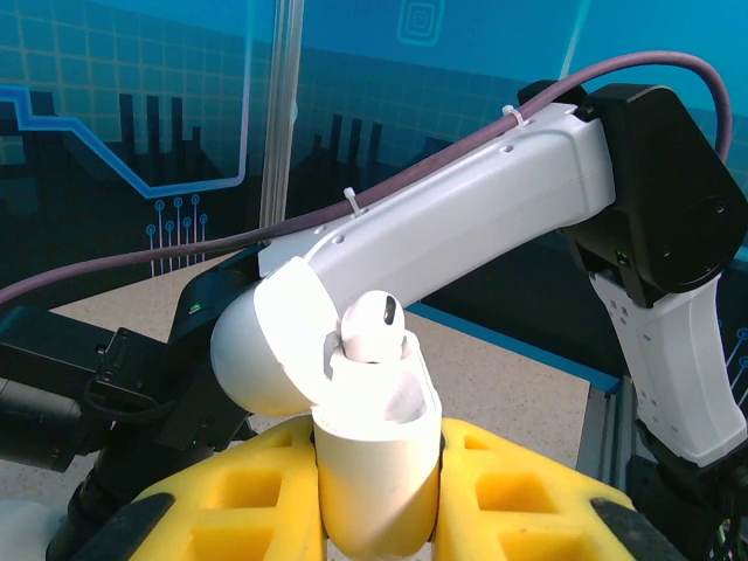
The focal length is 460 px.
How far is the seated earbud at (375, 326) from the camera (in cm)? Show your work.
True size ≈ 1.4 cm
Opposite edges: (340, 326), (404, 326)
Apparent size = 404 − 340 = 64 px
Distance from the camera = focal length × true size / apparent size = 460 × 1.4 / 64 = 10.1 cm
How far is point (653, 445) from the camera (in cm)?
41.8
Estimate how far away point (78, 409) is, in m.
0.215
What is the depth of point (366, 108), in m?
0.826
